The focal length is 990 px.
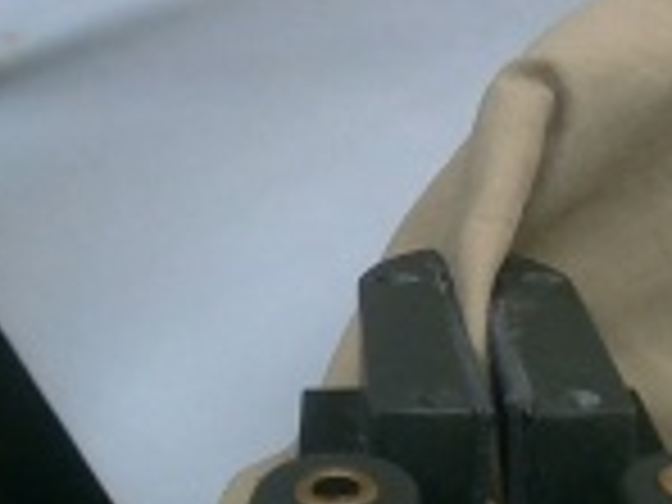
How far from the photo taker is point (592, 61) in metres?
0.144

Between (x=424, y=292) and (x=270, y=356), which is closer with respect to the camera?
(x=424, y=292)

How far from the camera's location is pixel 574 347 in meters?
0.094

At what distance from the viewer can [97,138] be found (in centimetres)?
23.1

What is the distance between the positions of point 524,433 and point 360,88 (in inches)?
6.14

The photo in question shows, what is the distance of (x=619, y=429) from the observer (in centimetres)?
8.1

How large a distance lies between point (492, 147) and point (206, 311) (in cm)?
7.8

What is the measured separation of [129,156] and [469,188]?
0.371ft

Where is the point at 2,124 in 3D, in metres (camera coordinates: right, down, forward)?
(-0.078, -0.029, 0.239)

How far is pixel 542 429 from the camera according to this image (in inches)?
3.21

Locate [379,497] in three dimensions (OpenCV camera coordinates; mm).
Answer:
(3, 19, 74)

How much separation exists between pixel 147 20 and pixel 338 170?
0.077 m

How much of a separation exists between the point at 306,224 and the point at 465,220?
7.9 centimetres

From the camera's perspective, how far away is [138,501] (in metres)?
0.167

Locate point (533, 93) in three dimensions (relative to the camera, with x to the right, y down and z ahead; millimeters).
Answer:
(28, -22, 140)

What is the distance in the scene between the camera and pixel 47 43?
0.259m

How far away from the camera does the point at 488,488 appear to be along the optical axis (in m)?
0.084

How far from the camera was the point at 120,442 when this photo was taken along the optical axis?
0.574 ft

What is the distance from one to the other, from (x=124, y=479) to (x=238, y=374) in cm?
2.8
